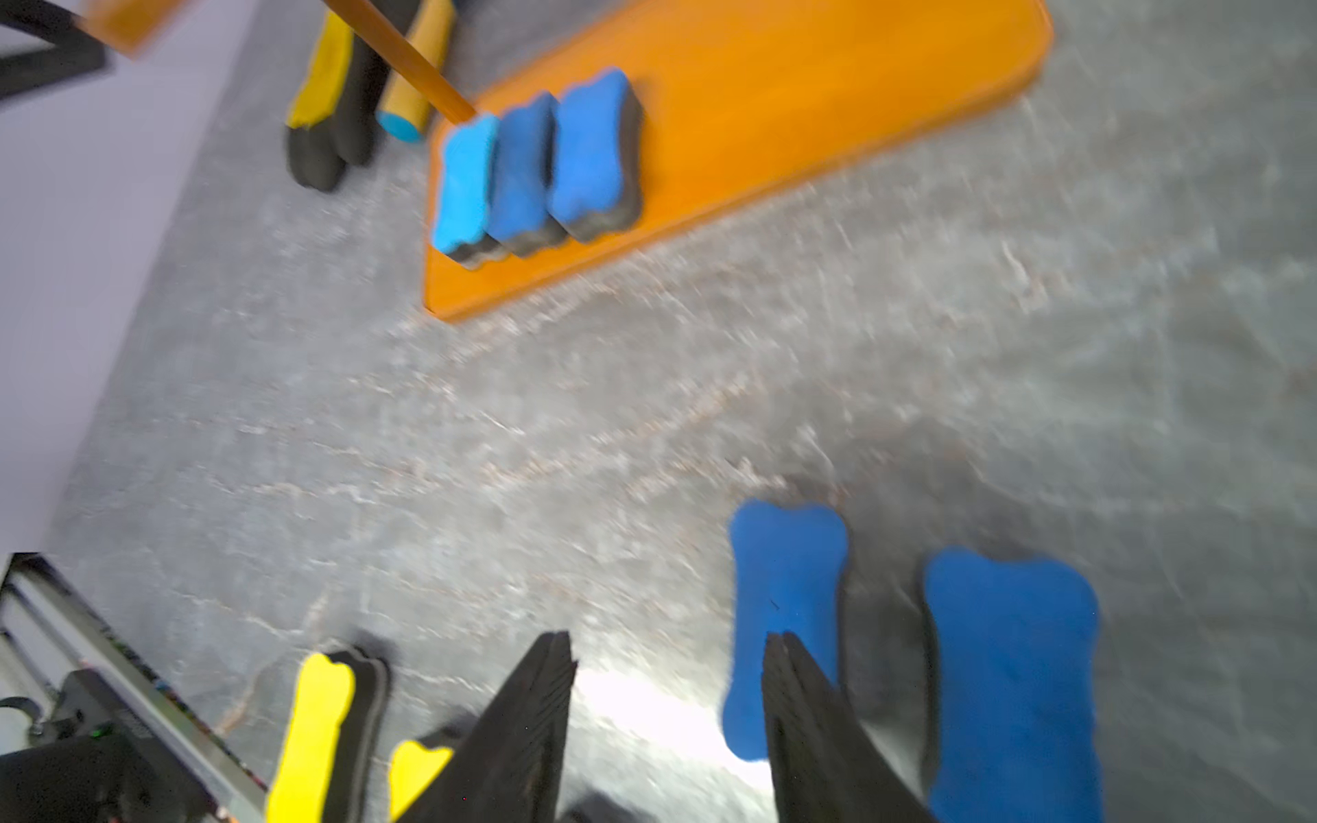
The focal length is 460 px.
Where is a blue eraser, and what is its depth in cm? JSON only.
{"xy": [597, 141], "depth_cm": 20.2}
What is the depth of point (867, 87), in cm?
18.3
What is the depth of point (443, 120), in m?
0.31
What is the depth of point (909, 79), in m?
0.18
